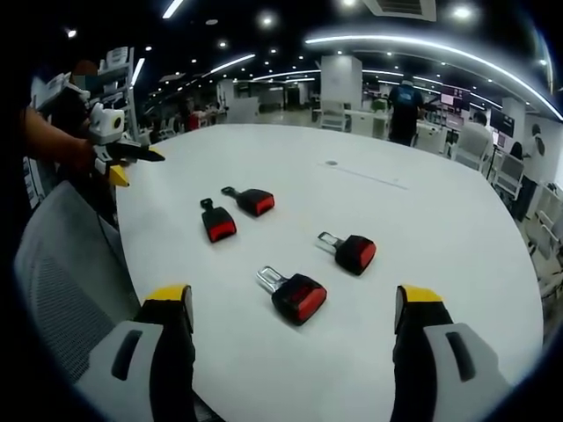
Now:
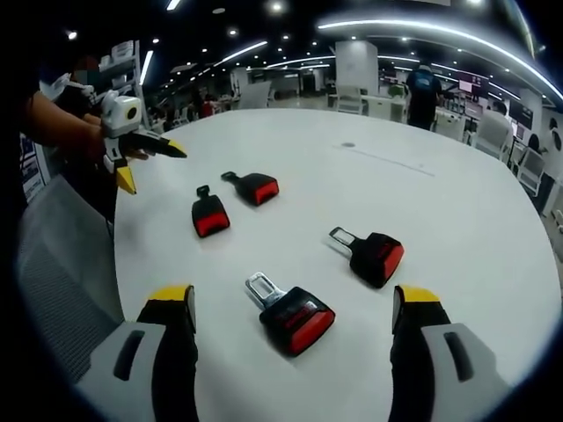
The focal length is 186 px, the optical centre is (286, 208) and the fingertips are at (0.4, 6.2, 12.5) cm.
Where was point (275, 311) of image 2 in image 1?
[282, 292]
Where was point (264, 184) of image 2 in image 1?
[263, 198]
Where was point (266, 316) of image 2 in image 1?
[275, 295]
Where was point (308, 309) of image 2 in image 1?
[307, 288]
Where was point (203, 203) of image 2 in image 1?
[211, 214]
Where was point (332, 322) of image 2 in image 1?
[326, 296]
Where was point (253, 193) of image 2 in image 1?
[254, 206]
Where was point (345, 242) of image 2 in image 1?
[330, 242]
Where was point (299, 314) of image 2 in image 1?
[301, 292]
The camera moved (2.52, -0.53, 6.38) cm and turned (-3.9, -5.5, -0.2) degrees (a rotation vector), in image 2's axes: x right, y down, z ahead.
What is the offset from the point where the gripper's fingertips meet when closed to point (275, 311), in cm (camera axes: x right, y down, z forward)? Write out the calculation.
Match in image 1: (282, 292)
Lens distortion: too large to triangulate
Depth ~ 13.7 cm
Right of the camera ~ -0.9 cm
Down from the camera ~ 8.6 cm
Offset = (right, down, depth) - fingertips = (-0.9, 8.6, 13.7) - (0.4, 6.2, 12.5) = (-1.3, 2.4, 1.2) cm
Would the fingertips close on that exact spot? no
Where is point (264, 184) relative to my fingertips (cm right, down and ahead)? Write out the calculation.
Match in image 1: (263, 198)
Lens distortion: small
Corrected for the turn = (263, 198) rotated by (3.9, 5.5, 0.2) degrees = (281, 185)
Parallax in x = 281 - 264 = 17 px
Pixels from centre = 281 - 286 = -5 px
Depth = (focal length * move right - pixels from centre * move ahead) / parallax = (186 * 2.52 - (-5) * 6.38) / 17 = (468.72 - (-31.9)) / 17 = 500.62 / 17 = 29.4 cm
Right of the camera = (x - centre x) * depth / focal length = (264 - 286) * 29.4 / 186 = -3.5 cm
Down from the camera = (y - centre y) * depth / focal length = (184 - 208) * 29.4 / 186 = -3.8 cm
Offset = (right, down, depth) - fingertips = (-3.5, -3.8, 29.4) - (0.4, 6.2, 12.5) = (-3.9, -10.0, 16.9) cm
Would the fingertips close on that exact spot? no
